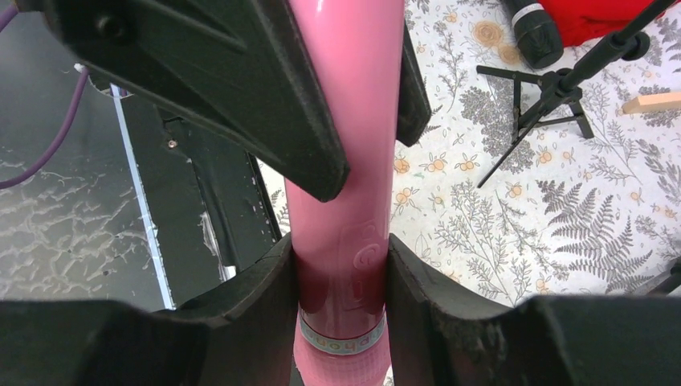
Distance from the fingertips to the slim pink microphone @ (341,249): 0.045 meters.
